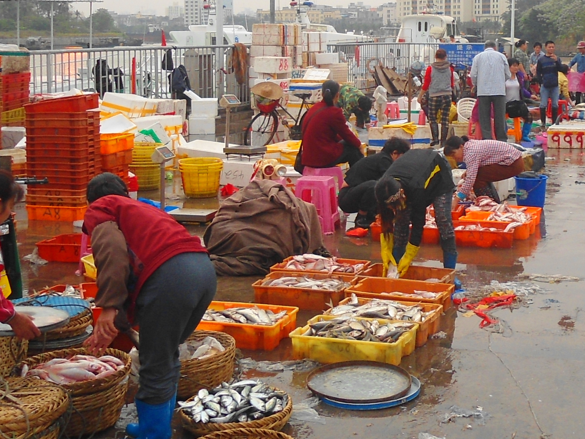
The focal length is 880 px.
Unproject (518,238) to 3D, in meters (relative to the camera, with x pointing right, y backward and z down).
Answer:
(2.58, -9.96, 0.22)

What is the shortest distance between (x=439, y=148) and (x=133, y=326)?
37.0ft

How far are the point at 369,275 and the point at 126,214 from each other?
12.4 ft

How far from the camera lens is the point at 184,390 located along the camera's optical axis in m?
5.79

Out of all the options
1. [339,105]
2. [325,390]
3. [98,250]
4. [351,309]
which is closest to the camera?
[98,250]

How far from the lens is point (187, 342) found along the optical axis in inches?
243

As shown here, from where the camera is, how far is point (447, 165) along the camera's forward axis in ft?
26.8

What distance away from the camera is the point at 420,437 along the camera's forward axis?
5.18 metres

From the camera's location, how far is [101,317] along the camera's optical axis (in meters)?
5.03

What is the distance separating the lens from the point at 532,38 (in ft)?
247

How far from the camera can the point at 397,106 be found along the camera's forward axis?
21.0 metres

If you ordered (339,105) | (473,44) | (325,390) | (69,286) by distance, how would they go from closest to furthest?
1. (325,390)
2. (69,286)
3. (339,105)
4. (473,44)

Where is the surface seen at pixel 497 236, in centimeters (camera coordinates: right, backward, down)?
(228, -968, 20)

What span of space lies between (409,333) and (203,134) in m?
11.5

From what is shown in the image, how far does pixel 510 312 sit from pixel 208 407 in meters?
3.10

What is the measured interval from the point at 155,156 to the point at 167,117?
3.18 meters

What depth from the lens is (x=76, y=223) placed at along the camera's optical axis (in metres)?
11.4

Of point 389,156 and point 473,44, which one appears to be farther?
point 473,44

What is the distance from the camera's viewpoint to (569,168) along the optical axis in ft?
50.7

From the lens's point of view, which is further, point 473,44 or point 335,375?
point 473,44

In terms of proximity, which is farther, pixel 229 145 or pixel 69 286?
pixel 229 145

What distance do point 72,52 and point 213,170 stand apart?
23.9ft

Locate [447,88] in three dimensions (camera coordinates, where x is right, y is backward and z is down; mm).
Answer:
(3146, -17650, -2664)
